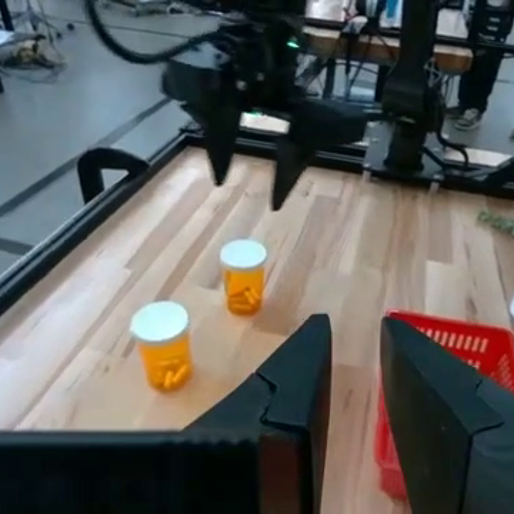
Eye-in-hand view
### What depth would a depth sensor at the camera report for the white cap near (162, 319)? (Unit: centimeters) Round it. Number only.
37

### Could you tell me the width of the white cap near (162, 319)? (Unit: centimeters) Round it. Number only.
4

